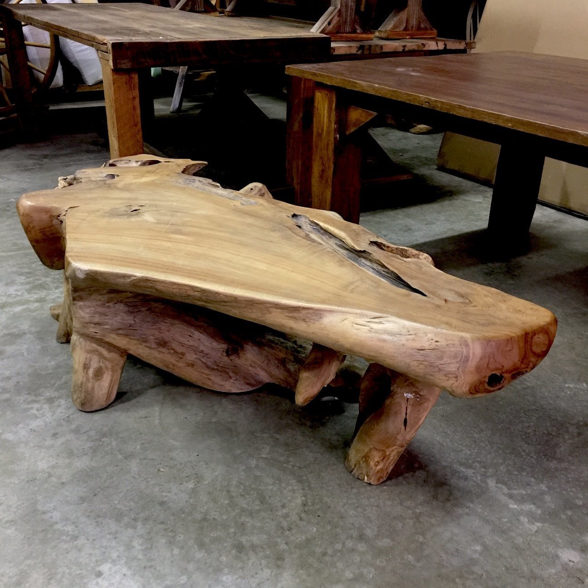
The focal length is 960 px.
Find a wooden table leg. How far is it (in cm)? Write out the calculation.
Pixel: (334, 157)
Endpoints: (325, 87), (343, 218)
Span in pixels = sqrt((343 - 325)^2 + (218 - 87)^2) = 132 px
Real span: about 56.0 cm
Depth = focal length * real span / span in pixels = 960 * 56.0 / 132 = 407.3 cm
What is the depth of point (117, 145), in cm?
425.7
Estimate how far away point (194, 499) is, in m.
2.90
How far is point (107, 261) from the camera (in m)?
2.81
